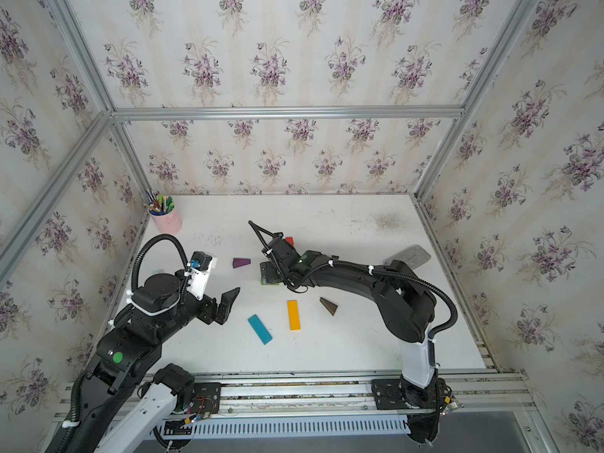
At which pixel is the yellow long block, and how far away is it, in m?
(292, 305), 0.907 m
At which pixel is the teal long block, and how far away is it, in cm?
(254, 320), 87.1 cm
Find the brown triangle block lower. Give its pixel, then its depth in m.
(332, 308), 0.882 m
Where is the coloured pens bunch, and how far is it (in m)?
(157, 205), 1.041 m
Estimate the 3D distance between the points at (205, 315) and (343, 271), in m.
0.297
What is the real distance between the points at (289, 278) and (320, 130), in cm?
61.6
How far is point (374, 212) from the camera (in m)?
1.174
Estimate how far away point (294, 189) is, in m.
1.247
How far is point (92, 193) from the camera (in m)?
0.891
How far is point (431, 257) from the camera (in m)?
1.000
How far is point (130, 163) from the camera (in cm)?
107.8
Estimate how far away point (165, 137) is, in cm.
104.4
